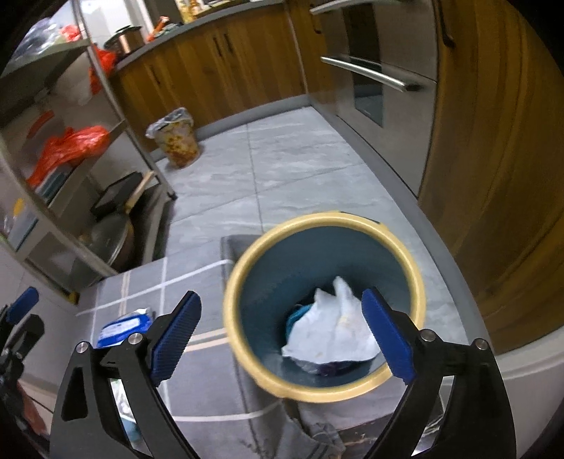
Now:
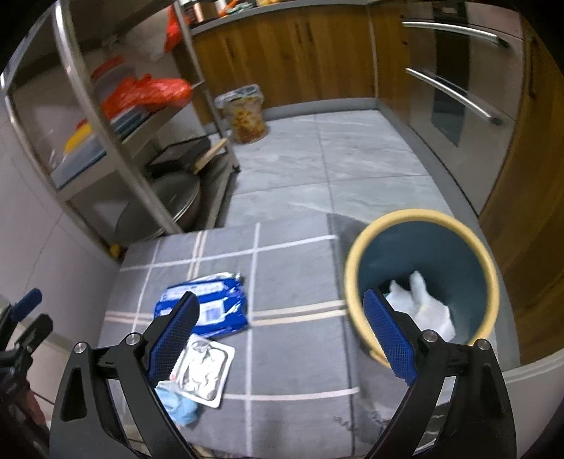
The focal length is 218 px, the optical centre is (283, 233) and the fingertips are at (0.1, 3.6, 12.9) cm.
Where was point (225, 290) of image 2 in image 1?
[141, 325]
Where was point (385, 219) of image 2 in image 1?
[272, 233]
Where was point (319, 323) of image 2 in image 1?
[213, 350]
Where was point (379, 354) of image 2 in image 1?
[263, 381]
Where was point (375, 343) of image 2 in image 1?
[259, 370]
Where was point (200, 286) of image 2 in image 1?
[123, 324]
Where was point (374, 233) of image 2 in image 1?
[258, 252]
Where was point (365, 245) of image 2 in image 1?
[246, 268]
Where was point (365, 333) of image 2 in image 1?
[244, 361]
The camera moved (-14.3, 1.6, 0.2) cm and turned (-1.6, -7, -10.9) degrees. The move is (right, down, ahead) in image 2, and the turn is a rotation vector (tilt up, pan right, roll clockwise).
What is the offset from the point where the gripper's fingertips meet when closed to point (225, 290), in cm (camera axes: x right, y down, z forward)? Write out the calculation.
Same point in image 1: (141, 325)
Lens distortion: too large to triangulate
Depth ≈ 31.9 cm
Right of the camera ≈ -8.9 cm
Down from the camera ≈ 8.8 cm
Offset = (right, down, depth) - fingertips = (-8.9, 8.8, 31.9) - (0.1, 3.6, 12.9) = (-9.0, 5.2, 19.0) cm
Between the fingers? no
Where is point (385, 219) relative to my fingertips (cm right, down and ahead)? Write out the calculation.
Same point in image 1: (272, 233)
Lens distortion: too large to triangulate
Depth ≈ 32.3 cm
Right of the camera ≈ 16.6 cm
Down from the camera ≈ -2.2 cm
Offset = (right, down, depth) - fingertips = (16.6, -2.2, 32.3) - (0.1, 3.6, 12.9) = (16.5, -5.8, 19.4) cm
Between the fingers? no
